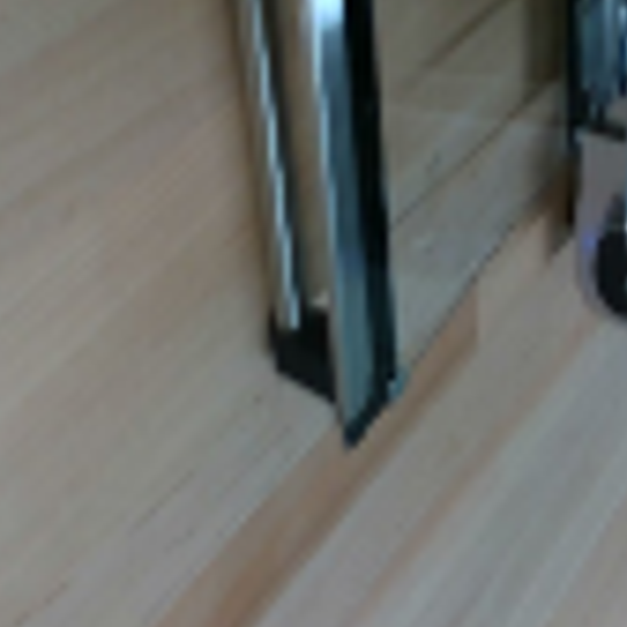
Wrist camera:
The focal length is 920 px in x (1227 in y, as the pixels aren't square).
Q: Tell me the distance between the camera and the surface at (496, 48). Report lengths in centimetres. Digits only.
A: 36.8
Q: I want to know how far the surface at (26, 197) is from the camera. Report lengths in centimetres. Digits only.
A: 22.7
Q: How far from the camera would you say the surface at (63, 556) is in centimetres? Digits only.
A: 25.4
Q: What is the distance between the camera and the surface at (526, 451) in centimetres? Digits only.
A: 46.6
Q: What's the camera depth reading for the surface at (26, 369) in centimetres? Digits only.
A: 23.5
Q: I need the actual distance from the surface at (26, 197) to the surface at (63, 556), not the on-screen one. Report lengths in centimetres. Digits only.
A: 7.5
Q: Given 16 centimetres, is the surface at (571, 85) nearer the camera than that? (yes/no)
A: No.
